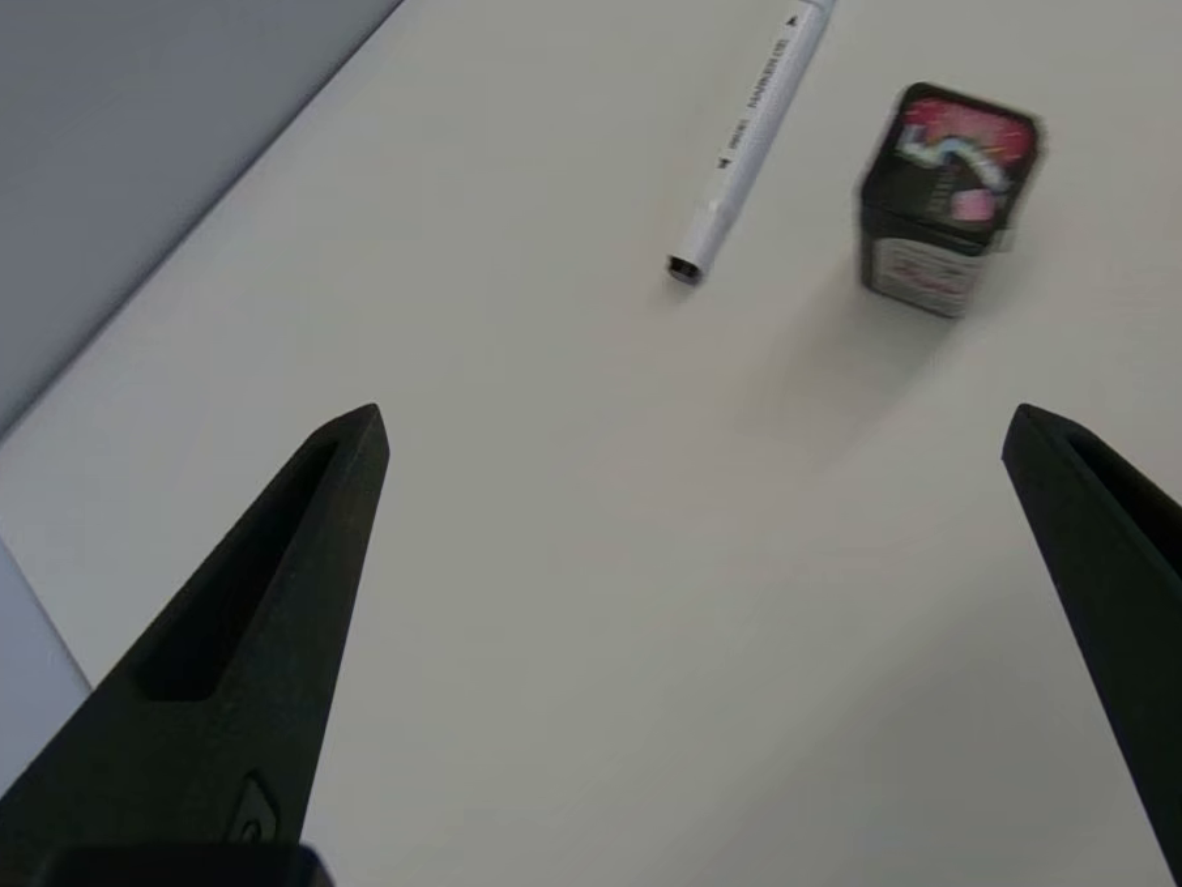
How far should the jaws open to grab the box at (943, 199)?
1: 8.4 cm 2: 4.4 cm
2
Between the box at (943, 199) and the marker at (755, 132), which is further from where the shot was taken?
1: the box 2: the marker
2
